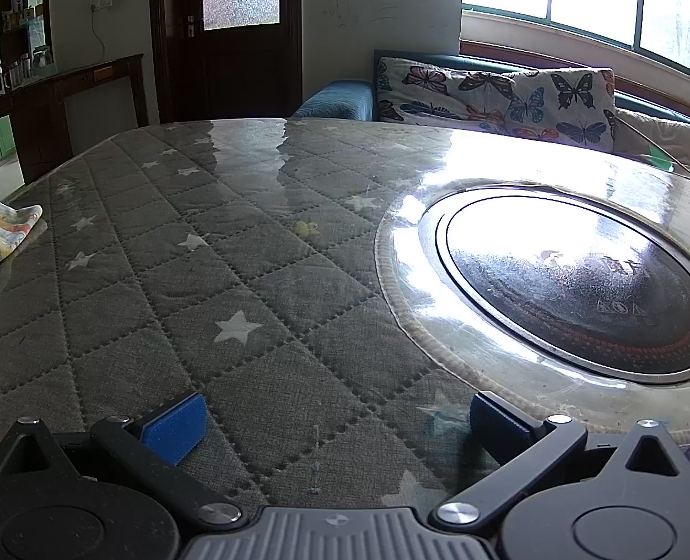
which of the spot at pixel (598, 215) and the spot at pixel (582, 526) does the camera see from farther away
the spot at pixel (598, 215)
Seen from the camera, which is farther off, the spot at pixel (412, 32) or the spot at pixel (441, 282)?
the spot at pixel (412, 32)
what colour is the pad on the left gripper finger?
blue
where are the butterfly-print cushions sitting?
on the sofa by the window
What's the depth of the round black cooktop at (580, 288) in this frame?
24.5 cm
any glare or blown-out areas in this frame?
Yes, the windows are blown out and there's strong glare on the right side of the tabletop.
